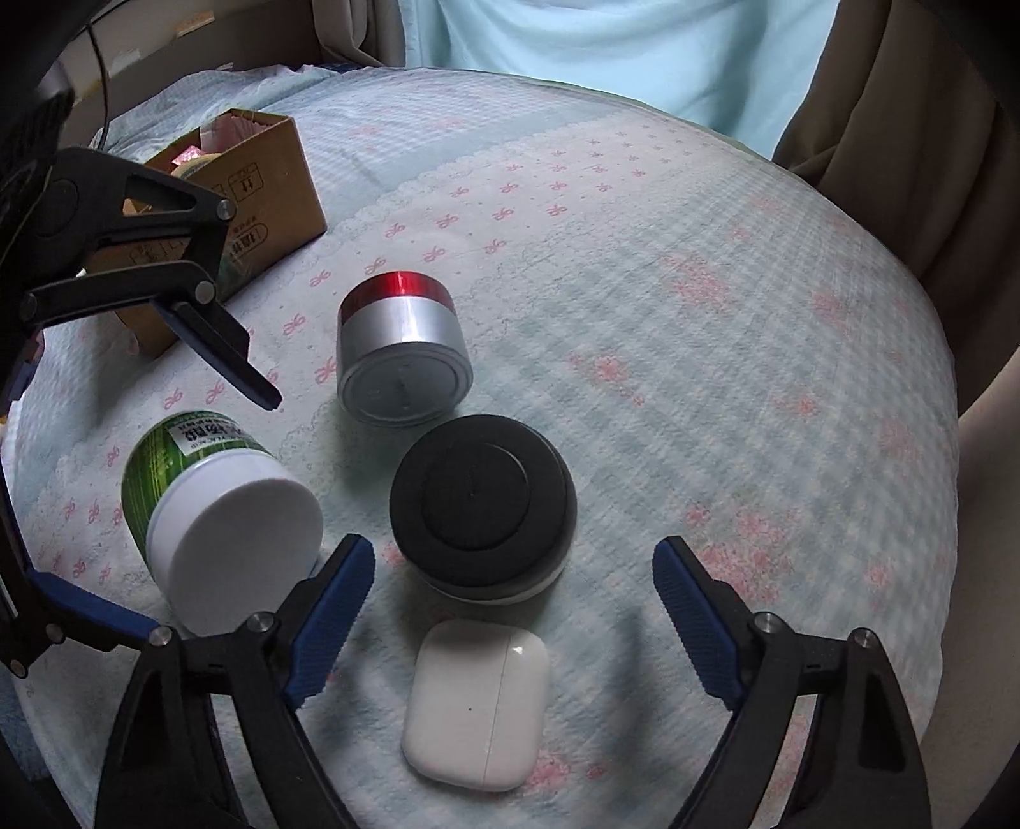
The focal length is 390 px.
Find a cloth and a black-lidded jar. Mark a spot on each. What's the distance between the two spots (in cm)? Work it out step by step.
Cloth: pixel (702, 319), depth ≈ 18.4 cm
Black-lidded jar: pixel (482, 504), depth ≈ 9.9 cm
Gap in the image plane ≈ 13.5 cm
Depth gap = 18.4 − 9.9 = 8.5 cm
Straight-line distance = √(gap in the image plane² + depth gap²) = √(13.5² + 8.5²) = 16.0 cm
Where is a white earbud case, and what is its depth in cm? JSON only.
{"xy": [479, 702], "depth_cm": 9.4}
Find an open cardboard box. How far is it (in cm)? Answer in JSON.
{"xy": [255, 173], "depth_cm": 16.4}
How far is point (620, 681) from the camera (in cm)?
10.7
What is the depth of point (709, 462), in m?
0.145
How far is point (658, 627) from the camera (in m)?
0.115
